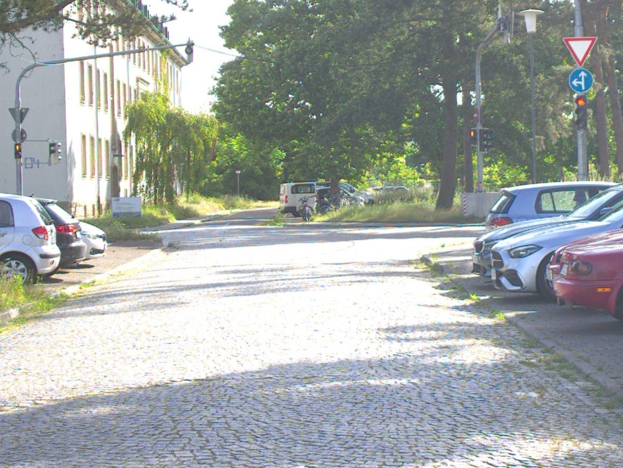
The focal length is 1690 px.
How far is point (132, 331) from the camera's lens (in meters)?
18.1

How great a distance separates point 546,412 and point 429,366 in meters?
3.09

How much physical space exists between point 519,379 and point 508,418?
2.54 m

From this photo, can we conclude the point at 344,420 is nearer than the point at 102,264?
Yes

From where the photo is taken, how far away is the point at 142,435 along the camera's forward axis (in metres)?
10.2

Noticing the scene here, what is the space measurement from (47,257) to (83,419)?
14793mm

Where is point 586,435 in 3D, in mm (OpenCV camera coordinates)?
(1699, 1238, 10486)

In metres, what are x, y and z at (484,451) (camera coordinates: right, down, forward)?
(1.00, 1.25, 9.78)

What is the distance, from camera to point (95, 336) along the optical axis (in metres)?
17.7

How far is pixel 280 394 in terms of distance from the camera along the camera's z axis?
12.3 metres

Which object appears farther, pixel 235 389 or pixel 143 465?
pixel 235 389

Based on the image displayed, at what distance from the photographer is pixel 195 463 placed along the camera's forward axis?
9.25 meters

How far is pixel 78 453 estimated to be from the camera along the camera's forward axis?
9.78 meters

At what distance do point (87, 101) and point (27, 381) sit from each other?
210ft

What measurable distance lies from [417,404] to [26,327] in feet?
29.3

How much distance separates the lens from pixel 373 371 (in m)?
14.1

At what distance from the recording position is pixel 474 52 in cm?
6739

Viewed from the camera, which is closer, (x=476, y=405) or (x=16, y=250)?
(x=476, y=405)

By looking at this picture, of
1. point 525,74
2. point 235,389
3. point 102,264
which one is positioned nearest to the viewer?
point 235,389

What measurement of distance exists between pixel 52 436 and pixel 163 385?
2.51 meters

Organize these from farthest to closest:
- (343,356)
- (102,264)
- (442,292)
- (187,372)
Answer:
(102,264)
(442,292)
(343,356)
(187,372)

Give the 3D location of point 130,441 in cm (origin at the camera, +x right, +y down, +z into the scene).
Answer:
(-108, 123, 1014)

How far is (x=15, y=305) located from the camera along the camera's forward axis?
21.4m
